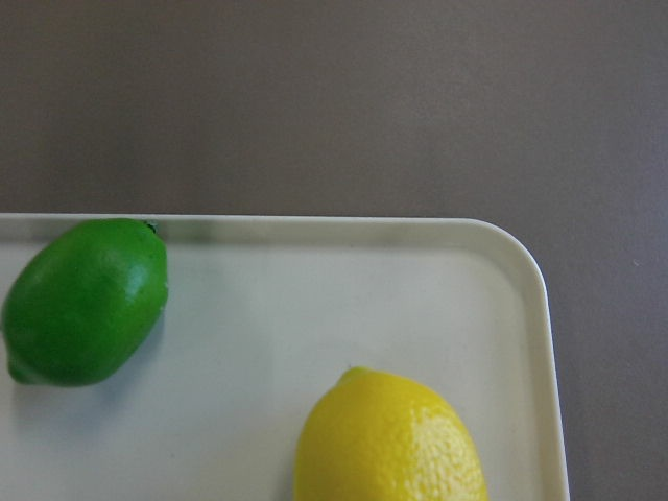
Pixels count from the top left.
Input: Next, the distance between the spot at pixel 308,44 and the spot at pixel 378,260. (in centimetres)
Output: Best guess: 12.3 cm.
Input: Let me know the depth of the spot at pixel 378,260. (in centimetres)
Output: I'd estimate 22.4 cm.
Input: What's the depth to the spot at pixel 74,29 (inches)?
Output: Roughly 10.1 in.
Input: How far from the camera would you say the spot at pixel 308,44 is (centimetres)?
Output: Approximately 25.6 cm.
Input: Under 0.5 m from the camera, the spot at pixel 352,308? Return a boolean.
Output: true
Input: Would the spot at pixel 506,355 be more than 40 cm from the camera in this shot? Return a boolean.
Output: false
